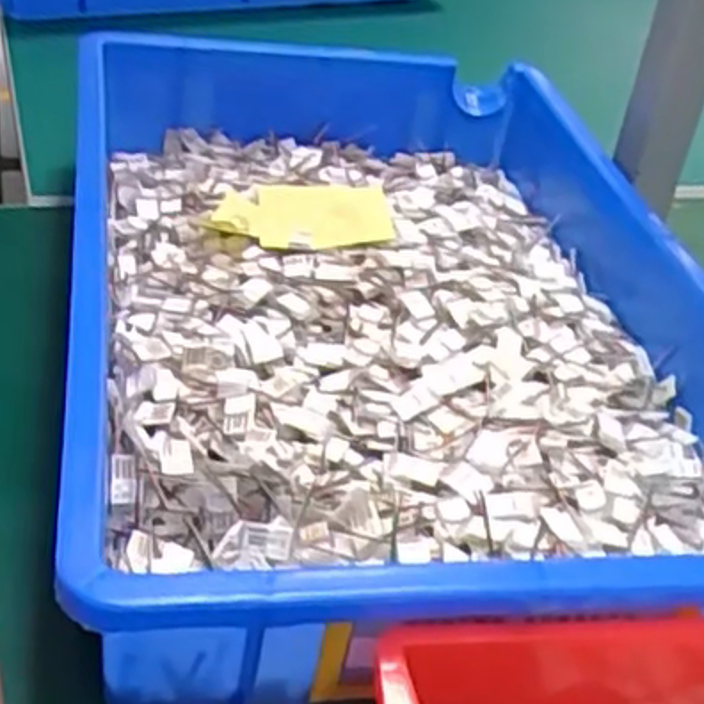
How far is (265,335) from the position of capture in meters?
0.490

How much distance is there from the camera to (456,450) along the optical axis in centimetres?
44.0

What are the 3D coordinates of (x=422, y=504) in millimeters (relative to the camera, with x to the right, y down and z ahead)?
(27, 58, 415)

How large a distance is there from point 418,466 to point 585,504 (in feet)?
0.218

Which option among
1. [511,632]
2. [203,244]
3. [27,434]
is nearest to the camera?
[511,632]

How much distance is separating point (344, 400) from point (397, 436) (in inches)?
1.23

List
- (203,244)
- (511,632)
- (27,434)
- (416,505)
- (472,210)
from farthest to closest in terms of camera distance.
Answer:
(472,210) > (203,244) > (27,434) > (416,505) > (511,632)

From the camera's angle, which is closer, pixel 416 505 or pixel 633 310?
pixel 416 505

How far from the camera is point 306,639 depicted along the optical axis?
341 mm

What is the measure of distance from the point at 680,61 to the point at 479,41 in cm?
42.3

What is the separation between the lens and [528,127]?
0.646 m

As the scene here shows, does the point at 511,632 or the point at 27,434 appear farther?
the point at 27,434

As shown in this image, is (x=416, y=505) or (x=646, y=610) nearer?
(x=646, y=610)

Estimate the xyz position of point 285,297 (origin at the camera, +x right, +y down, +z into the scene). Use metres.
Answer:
(-0.032, -0.026, 0.518)

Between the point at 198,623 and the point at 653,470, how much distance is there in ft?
0.719

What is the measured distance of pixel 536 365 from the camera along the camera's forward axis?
496 mm

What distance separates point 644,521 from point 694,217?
1.267ft

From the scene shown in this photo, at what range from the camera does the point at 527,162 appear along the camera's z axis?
669 mm

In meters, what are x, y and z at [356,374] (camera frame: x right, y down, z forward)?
(0.002, 0.010, 0.480)

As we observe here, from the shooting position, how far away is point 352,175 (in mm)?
650

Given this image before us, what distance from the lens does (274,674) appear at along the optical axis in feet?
1.155

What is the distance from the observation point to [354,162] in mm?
657

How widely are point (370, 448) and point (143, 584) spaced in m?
0.157
